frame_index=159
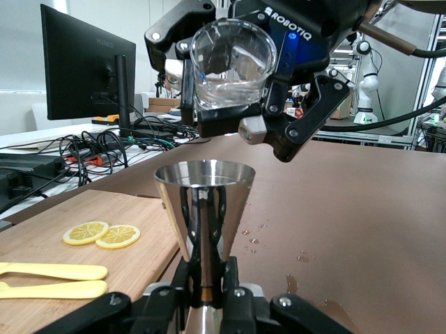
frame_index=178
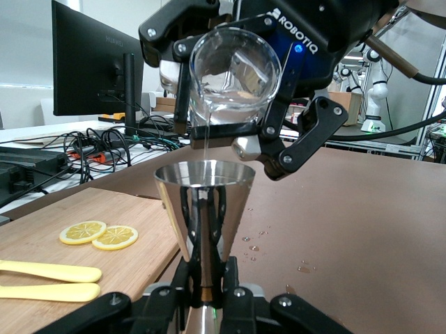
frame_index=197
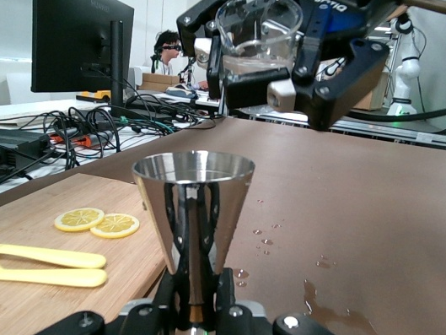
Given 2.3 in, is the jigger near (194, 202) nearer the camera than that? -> Nope
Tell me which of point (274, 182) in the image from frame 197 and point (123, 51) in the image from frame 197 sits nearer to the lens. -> Point (274, 182) in the image from frame 197
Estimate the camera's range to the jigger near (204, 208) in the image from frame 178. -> Approx. 4.3 in
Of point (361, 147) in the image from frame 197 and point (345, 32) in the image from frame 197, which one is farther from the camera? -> Point (361, 147) in the image from frame 197
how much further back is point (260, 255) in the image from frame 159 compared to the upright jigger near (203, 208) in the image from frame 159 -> Approx. 11.0 in
